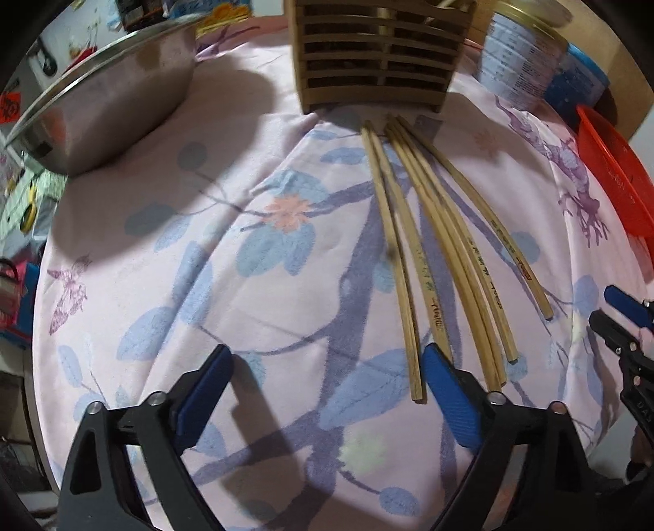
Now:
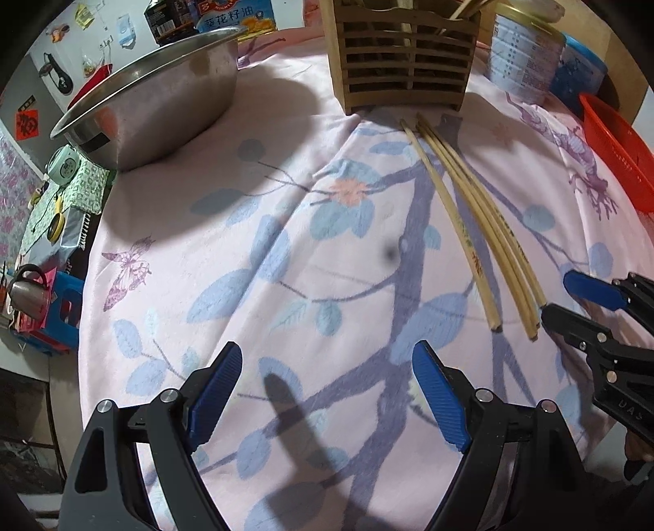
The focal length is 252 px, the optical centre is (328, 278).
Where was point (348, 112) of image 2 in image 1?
[305, 111]
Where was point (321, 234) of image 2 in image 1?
[248, 269]
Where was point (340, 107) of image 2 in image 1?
[298, 104]
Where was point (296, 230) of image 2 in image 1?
[222, 262]
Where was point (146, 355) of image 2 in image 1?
[86, 387]
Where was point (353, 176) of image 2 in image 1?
[295, 192]
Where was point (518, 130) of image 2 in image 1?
[506, 138]
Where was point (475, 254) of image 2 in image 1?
[436, 300]
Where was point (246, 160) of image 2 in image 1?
[184, 169]
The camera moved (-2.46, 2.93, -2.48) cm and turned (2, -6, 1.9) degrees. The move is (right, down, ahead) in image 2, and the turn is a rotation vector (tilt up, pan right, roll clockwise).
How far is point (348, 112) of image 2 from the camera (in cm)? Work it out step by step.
In image 1: (305, 111)
Lens distortion: too large to triangulate
Estimated depth: about 21.2 cm
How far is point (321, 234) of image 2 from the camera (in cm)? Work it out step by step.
In image 1: (248, 269)
Lens distortion: small
With the camera's turn undone = (248, 269) rotated by (-2, 6, -1.9) degrees = (276, 280)
Disparity in y = 280 - 234 = 46 px
Pixels from centre = 280 - 278 = 2 px
Depth = (focal length * move down - pixels from centre * move ahead) / disparity = (252 * 2.93 - 2 * (-2.48)) / 46 = (738.36 - (-4.96)) / 46 = 743.32 / 46 = 16.2 cm
